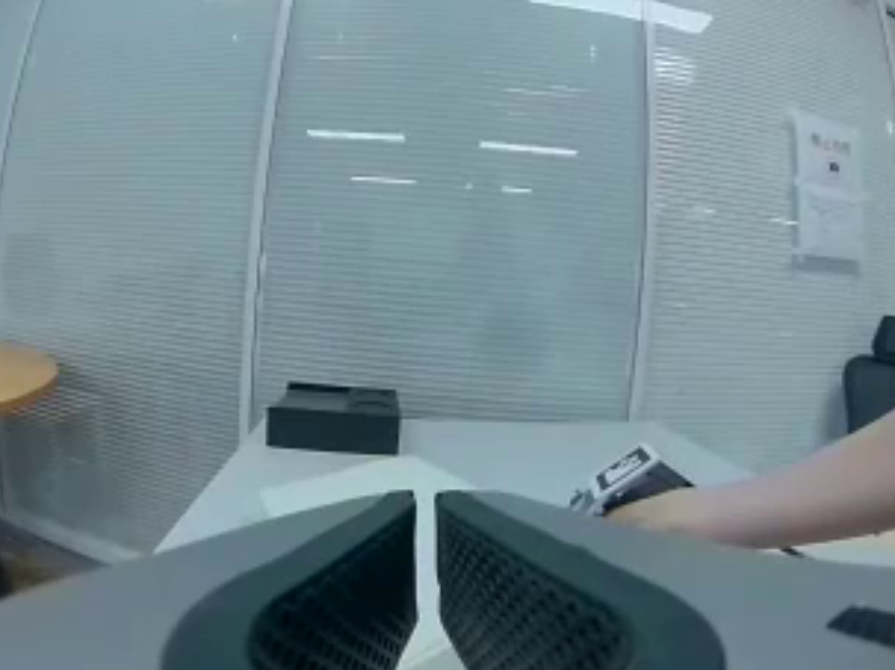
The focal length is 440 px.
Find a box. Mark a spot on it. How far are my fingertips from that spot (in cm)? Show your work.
Where the fingertips would meet: pixel (445, 483), depth ≈ 11.0 cm
Box: pixel (332, 420), depth ≈ 78.5 cm
Forward = object depth − fingertip depth = 78.5 − 11.0 = 67.5 cm
Right of the fingertips ≈ -15.9 cm
Down from the fingertips ≈ 20.7 cm
Distance = √(forward² + right² + down²) = √(67.5² + (-15.9)² + 20.7²) = 72.4 cm
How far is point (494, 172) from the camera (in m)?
1.14
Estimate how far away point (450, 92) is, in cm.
114.4
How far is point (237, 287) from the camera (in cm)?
117.3
